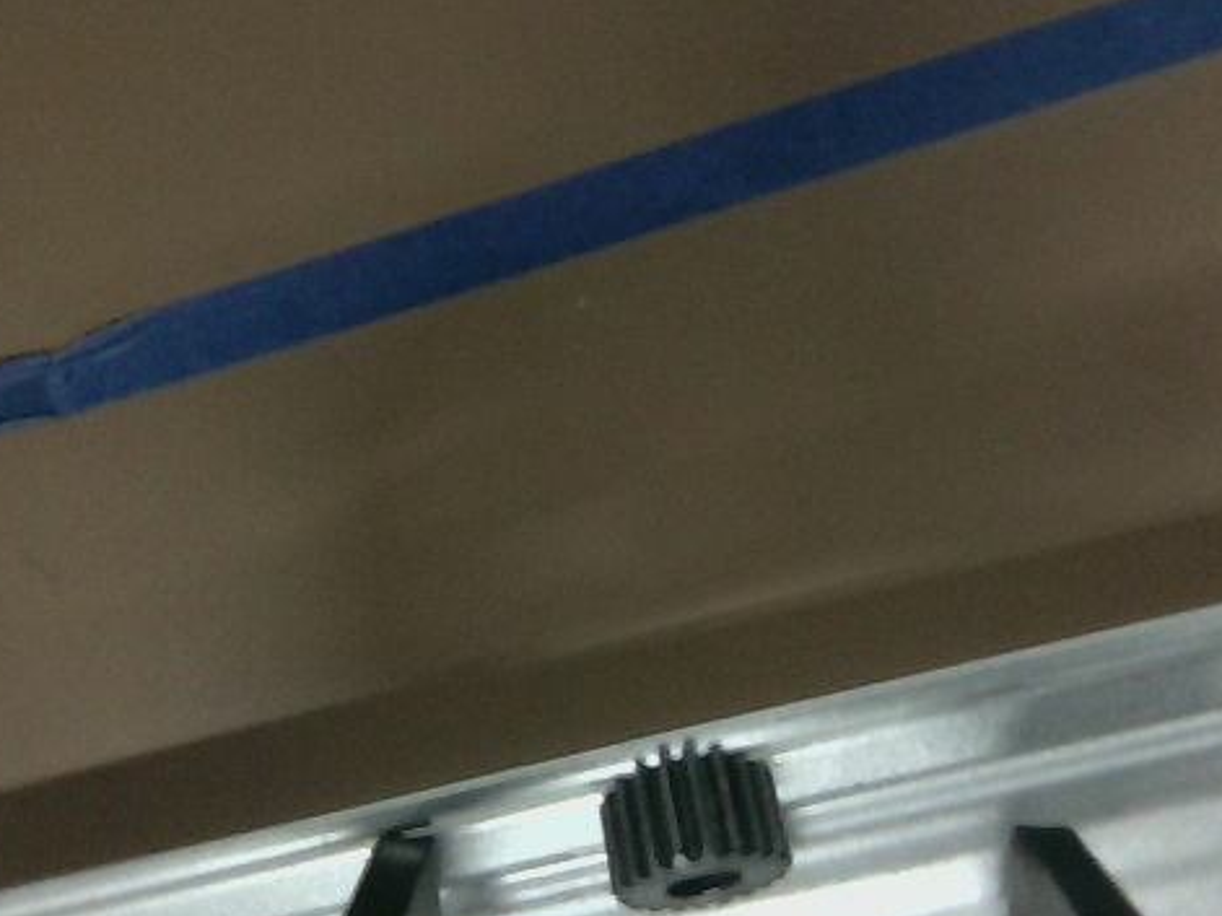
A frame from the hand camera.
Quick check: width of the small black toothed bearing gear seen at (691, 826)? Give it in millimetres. Maybe 21 millimetres.
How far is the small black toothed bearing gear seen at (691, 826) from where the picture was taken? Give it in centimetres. Its depth is about 13.9 centimetres.
